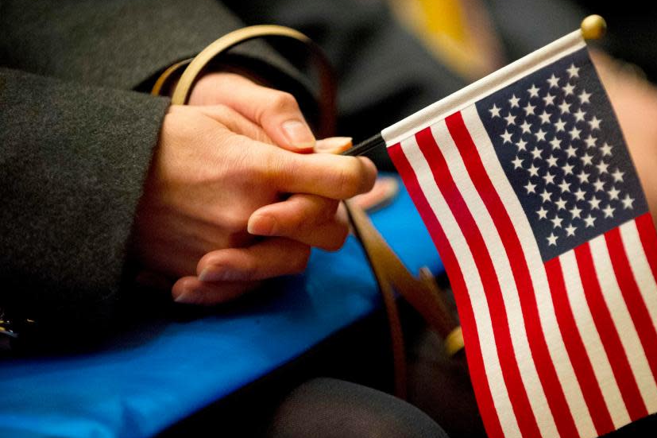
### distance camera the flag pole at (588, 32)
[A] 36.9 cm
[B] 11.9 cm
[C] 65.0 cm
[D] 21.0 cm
A

